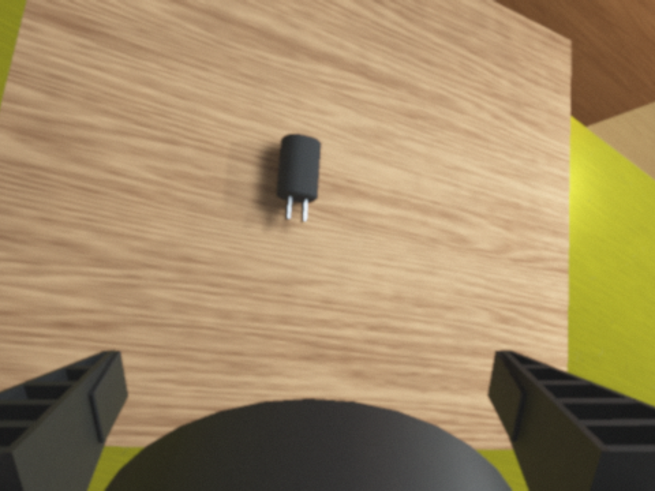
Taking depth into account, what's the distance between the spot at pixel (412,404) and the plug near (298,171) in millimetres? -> It comes to 209 millimetres.
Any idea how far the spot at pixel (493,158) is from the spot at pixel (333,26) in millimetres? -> Roughly 195 millimetres.
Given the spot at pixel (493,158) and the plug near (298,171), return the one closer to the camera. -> The plug near (298,171) is the nearer one.
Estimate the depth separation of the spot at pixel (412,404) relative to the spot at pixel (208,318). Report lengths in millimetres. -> The spot at pixel (412,404) is farther by 67 millimetres.
